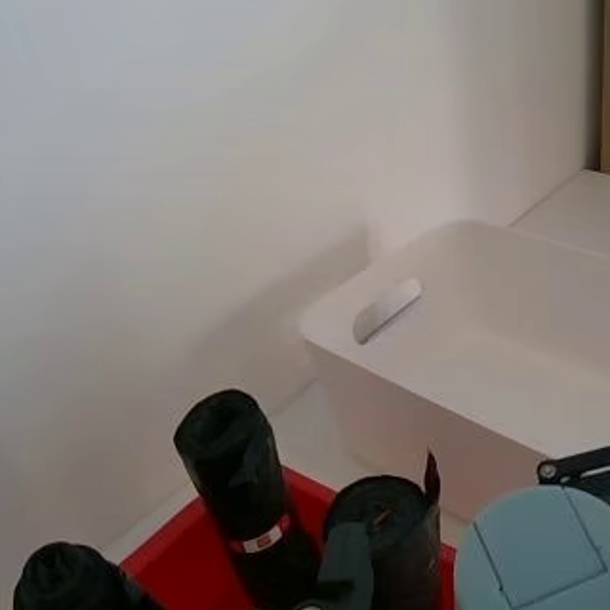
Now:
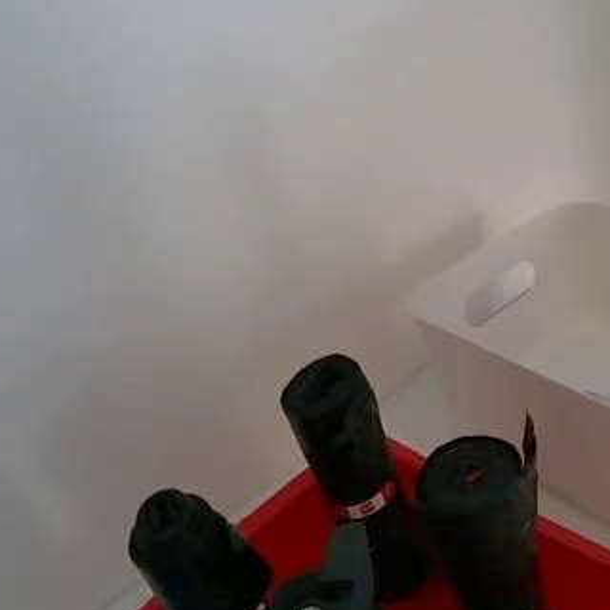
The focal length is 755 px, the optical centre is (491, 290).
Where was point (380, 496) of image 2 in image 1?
[276, 528]
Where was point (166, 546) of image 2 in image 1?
[57, 603]
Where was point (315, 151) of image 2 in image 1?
[199, 171]
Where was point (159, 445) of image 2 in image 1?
[30, 482]
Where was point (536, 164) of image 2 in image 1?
[421, 179]
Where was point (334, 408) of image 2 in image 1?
[232, 448]
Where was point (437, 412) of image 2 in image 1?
[325, 431]
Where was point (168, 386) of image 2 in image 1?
[40, 419]
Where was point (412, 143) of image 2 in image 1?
[299, 161]
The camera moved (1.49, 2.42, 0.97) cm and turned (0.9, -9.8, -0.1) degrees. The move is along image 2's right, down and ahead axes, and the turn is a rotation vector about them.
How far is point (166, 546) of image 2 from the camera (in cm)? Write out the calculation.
Match in image 1: (57, 603)
Lens distortion: too large to triangulate
Depth by eye ≈ 31.2 cm
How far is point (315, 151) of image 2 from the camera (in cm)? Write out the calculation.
Match in image 1: (199, 171)
Lens distortion: small
With the camera's turn undone = (199, 171) rotated by (-0.9, 9.8, 0.1) degrees = (340, 188)
Parallax in y = 188 − 151 = 37 px
Pixels from centre = 188 − 290 = -102 px
Depth = (focal length × move down − pixels from centre × move ahead) ÷ parallax = (755 × 2.42 − (-102) × 0.97) ÷ 37 = (1827.1 − (-98.94)) ÷ 37 = 1926.04 ÷ 37 = 52.1 cm
